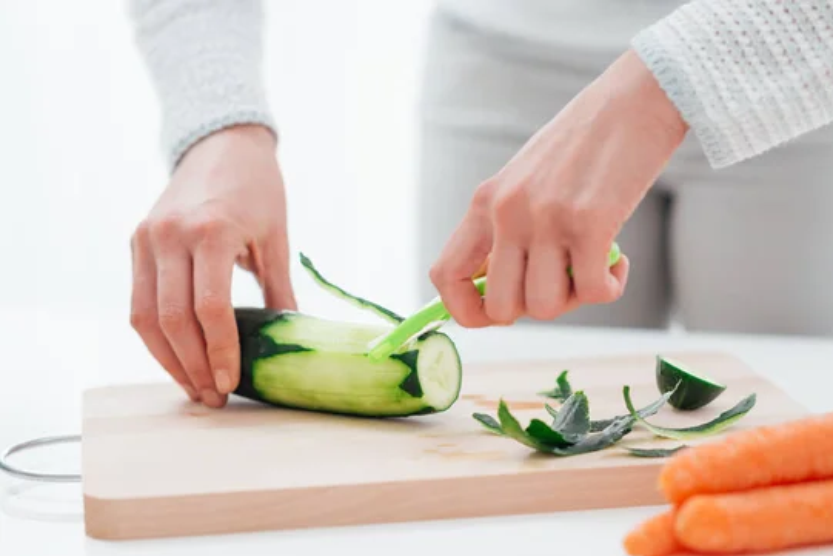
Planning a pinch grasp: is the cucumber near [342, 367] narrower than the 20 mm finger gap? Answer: No.
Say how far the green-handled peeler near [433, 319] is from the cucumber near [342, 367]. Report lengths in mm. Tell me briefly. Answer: That's roughly 64 mm.
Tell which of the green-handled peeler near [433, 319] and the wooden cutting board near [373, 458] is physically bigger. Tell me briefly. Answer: The wooden cutting board, by longest dimension.
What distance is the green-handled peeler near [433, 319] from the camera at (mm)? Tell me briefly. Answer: The green-handled peeler near [433, 319] sits about 1187 mm away.
